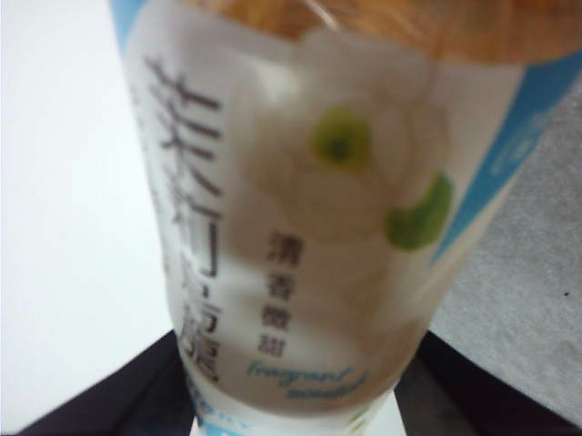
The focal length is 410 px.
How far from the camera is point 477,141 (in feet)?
0.471

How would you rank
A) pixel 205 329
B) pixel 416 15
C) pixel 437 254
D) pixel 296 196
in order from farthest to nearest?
1. pixel 437 254
2. pixel 416 15
3. pixel 205 329
4. pixel 296 196

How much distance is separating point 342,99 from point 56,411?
72mm

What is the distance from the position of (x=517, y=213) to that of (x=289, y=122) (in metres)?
0.247

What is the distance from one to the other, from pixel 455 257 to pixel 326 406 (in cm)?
12.3

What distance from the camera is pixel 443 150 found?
0.126m

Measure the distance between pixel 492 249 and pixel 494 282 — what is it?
32 mm

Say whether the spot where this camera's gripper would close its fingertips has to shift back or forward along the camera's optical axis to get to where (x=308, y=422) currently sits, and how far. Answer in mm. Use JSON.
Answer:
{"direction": "back", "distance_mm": 64}

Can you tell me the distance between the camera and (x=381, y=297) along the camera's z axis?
0.050 metres

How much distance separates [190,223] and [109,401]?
4.9 cm

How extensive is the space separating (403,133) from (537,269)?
25.3 cm

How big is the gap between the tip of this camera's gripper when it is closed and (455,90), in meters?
0.085

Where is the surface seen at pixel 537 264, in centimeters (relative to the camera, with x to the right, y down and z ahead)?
(15.2, 2.9, 26.3)

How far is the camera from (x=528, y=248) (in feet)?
0.860

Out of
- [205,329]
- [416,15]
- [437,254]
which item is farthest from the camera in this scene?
[437,254]

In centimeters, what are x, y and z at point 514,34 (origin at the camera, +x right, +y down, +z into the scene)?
(6.9, -5.9, 13.3)

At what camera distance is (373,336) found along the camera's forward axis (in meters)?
0.054

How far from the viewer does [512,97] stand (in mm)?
143

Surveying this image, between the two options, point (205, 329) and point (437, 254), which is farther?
point (437, 254)

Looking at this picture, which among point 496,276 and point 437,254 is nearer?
point 437,254

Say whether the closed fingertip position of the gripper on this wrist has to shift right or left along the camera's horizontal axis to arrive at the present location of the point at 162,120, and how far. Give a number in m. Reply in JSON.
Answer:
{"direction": "left", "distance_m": 0.018}

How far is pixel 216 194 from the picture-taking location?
0.045 metres

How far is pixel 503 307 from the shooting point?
31.2 centimetres

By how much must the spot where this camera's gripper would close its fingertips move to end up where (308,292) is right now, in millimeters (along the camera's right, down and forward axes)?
(0, -21, -76)

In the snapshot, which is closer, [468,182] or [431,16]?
[431,16]

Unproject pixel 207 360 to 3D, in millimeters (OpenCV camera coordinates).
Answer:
(-16, 26, 76)

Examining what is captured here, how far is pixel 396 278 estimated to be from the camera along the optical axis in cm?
14.7
